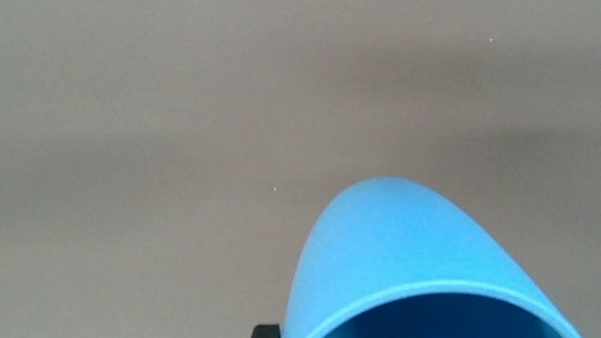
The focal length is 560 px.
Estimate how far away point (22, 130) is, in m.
0.43
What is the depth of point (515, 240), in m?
0.47
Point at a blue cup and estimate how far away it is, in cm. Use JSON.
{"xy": [396, 269], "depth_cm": 12.9}
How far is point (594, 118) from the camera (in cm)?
43.3
